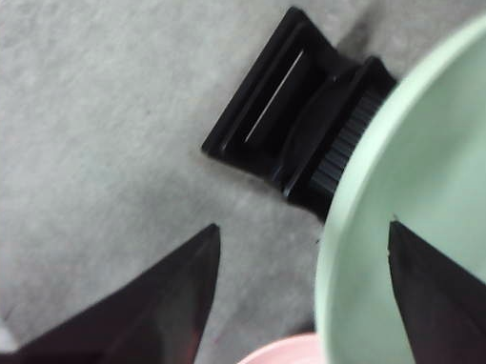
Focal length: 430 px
Prompt: Can you tell me how I should move the hand, sideways, vertically and forward or back, to get to the pink plate at column 299, row 349 (centimeters)?
Response: 0.2 left, 15.8 down, 10.5 forward

Prompt: How far left/right must the TCP travel to sit in line with the green plate at column 479, row 151 (centimeters)?
Response: 7.9 right

Prompt: Along the approach axis only, how far from the fingertips to the green plate at column 479, row 151 (centimeters)?
Response: 7.3

